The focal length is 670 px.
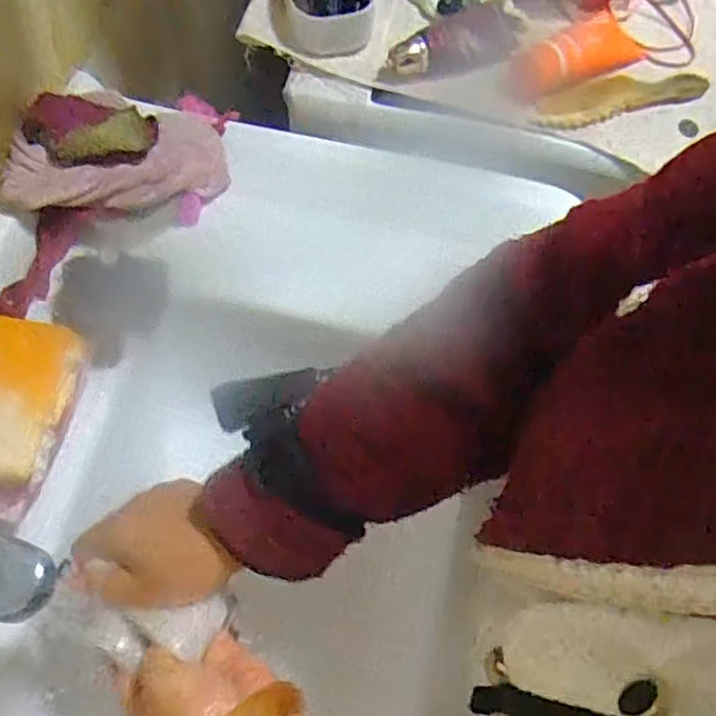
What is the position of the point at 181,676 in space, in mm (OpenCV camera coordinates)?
(-97, 175, 369)

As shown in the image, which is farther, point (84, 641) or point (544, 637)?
point (84, 641)

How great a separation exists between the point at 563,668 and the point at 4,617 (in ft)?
0.866

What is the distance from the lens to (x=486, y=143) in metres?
0.586

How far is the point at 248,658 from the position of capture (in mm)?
398

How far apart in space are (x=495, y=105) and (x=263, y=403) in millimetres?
346

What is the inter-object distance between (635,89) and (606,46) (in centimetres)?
4.6

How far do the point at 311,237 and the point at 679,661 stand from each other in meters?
0.462

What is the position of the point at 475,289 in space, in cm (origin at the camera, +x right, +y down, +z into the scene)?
(5.9, -3.4, 33.2)

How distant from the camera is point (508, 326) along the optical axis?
32.8 cm

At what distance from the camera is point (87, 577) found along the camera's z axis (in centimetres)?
41.0

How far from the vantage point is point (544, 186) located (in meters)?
0.581

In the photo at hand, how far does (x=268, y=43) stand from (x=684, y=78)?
39.0 centimetres

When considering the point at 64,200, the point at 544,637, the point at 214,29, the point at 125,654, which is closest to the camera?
the point at 544,637

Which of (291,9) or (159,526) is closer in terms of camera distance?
(159,526)

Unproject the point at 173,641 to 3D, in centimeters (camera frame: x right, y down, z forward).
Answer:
(-10.7, 16.4, 38.9)

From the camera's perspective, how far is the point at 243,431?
427 mm

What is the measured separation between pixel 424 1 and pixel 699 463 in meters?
0.544

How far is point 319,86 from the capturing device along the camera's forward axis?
59.5 cm

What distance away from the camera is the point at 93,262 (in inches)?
20.65

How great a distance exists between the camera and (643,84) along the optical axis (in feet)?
2.015

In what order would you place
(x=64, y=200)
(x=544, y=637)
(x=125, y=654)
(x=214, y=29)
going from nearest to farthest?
1. (x=544, y=637)
2. (x=125, y=654)
3. (x=64, y=200)
4. (x=214, y=29)

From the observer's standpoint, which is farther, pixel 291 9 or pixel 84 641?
pixel 291 9
